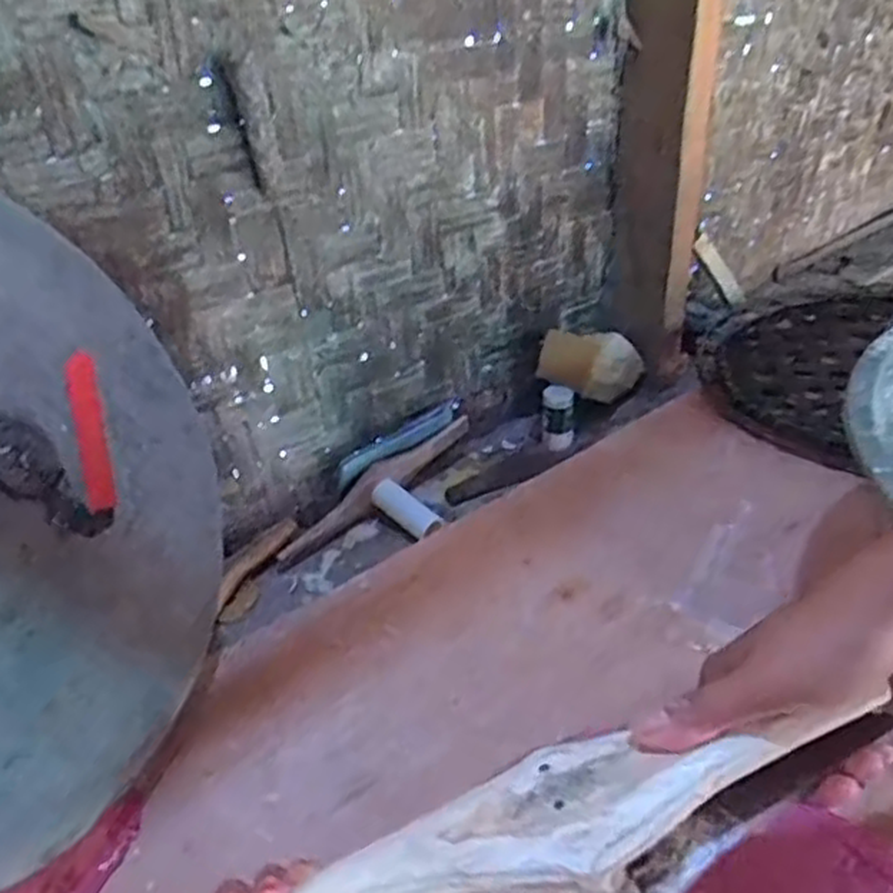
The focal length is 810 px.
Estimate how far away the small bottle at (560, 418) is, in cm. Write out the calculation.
Opposite edges: (558, 385), (557, 452)
Real span ~ 7.7 cm
Span in pixels = sqrt((558 - 557)**2 + (452 - 385)**2) = 67 px
Distance from the camera = focal length * real span / span in pixels = 810 * 7.7 / 67 = 93.1 cm
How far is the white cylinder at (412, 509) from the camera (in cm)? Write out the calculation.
Opposite edges: (374, 487), (432, 531)
Real span ~ 7.7 cm
Span in pixels = sqrt((432 - 374)**2 + (531 - 487)**2) = 73 px
Distance from the camera = focal length * real span / span in pixels = 810 * 7.7 / 73 = 85.4 cm
